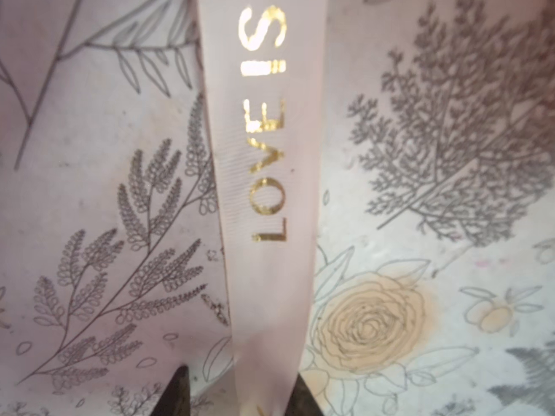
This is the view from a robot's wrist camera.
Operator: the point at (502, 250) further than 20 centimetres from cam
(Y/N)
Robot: N.
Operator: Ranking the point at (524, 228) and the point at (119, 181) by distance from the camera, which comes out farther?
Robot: The point at (524, 228).
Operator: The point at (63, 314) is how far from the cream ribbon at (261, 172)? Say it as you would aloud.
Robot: Seven centimetres.
